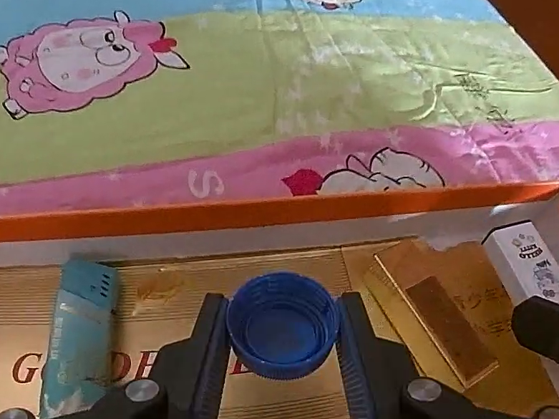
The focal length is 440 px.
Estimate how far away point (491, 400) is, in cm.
13.9
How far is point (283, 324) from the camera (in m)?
0.12
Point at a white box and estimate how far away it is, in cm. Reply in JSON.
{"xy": [530, 258], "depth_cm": 15.1}
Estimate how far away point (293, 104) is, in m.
0.23
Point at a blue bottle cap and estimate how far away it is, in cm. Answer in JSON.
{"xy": [283, 330], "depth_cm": 12.0}
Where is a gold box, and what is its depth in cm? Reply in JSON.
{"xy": [440, 323], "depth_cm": 14.1}
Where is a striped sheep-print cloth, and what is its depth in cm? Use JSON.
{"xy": [261, 65], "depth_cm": 25.0}
